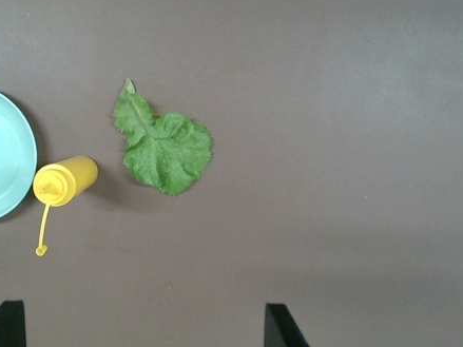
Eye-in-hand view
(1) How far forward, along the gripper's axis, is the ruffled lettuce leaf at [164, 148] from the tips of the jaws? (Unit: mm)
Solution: 414
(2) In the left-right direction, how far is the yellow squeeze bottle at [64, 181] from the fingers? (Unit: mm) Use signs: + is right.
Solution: -106
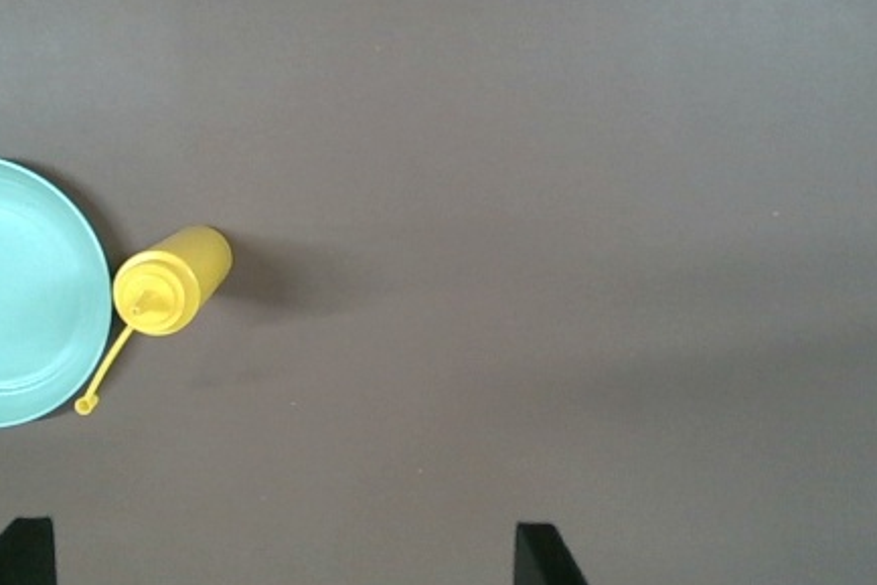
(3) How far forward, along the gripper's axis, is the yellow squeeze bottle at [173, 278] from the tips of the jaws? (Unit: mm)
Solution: 267
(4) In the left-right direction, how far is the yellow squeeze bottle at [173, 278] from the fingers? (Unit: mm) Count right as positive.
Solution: -79
